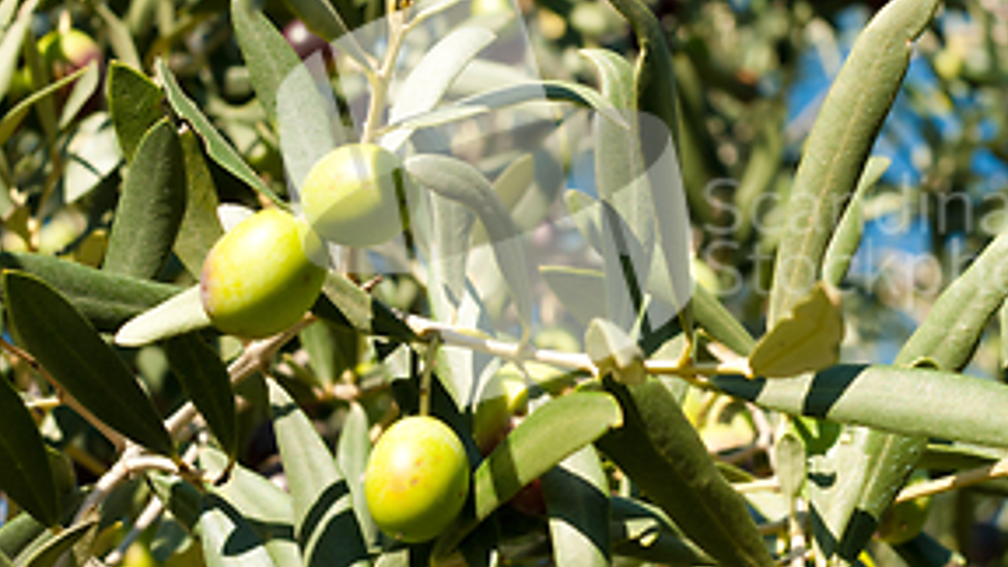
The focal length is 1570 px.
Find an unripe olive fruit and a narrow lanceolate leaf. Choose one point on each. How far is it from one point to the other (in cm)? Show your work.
Unripe olive fruit: at (260, 274), depth ≈ 20.0 cm
Narrow lanceolate leaf: at (929, 407), depth ≈ 20.3 cm
Offset across the image ≈ 8.7 cm
Depth offset = 20.3 − 20.0 = 0.3 cm
Total distance = √(offset across the image² + depth offset²) = √(8.7² + 0.3²) = 8.7 cm
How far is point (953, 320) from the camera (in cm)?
23.7
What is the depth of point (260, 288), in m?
0.200
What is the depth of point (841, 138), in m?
0.223
